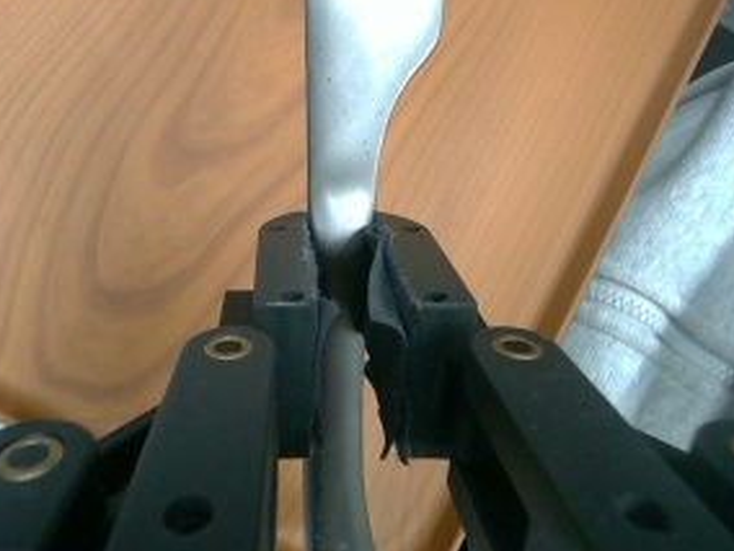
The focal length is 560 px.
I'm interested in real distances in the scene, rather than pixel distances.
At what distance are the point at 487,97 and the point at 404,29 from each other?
0.453ft

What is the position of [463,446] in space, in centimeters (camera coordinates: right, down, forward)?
(1.3, 2.4, 8.0)

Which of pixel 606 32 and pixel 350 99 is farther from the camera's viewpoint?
pixel 606 32

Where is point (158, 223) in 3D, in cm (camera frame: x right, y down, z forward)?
(-6.9, -1.7, 18.0)

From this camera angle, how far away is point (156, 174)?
0.595 ft

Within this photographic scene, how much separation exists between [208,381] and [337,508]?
0.158 ft

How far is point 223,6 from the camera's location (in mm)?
194

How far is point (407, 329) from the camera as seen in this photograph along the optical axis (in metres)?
0.08

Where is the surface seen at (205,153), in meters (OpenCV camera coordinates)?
(-0.055, -0.042, 0.187)

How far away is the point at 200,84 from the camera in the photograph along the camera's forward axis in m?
0.19

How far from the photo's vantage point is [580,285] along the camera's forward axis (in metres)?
0.22

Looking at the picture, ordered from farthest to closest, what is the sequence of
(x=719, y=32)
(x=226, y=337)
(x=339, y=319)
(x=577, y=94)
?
(x=719, y=32) > (x=577, y=94) > (x=339, y=319) > (x=226, y=337)

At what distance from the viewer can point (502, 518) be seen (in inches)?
2.79

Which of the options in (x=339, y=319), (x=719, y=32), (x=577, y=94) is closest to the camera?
(x=339, y=319)

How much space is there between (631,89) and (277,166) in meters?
0.15

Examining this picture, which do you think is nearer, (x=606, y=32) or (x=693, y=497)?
(x=693, y=497)

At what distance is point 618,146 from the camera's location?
0.786ft

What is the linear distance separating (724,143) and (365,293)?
22.2 centimetres

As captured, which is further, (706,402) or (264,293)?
(706,402)

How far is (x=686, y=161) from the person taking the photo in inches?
10.04

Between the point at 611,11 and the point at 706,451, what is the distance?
0.23 m

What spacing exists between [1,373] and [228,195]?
3.61 inches

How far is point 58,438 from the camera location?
0.06 metres
